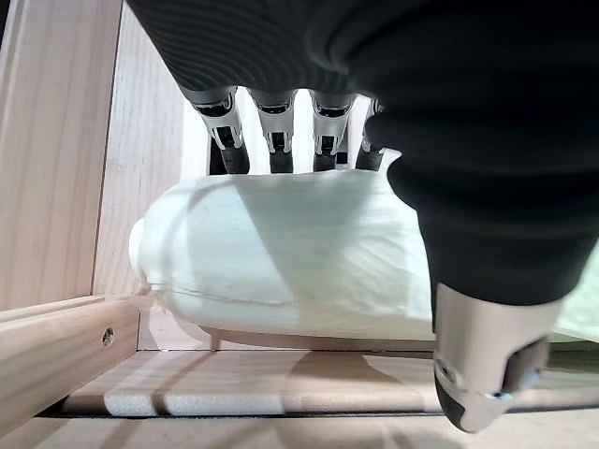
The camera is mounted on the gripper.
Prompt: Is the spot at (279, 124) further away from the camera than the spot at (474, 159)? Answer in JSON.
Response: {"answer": true}

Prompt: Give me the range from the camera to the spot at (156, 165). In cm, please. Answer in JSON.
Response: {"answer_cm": 20}

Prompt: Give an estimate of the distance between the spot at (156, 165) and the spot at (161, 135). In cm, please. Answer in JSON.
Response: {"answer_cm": 2}

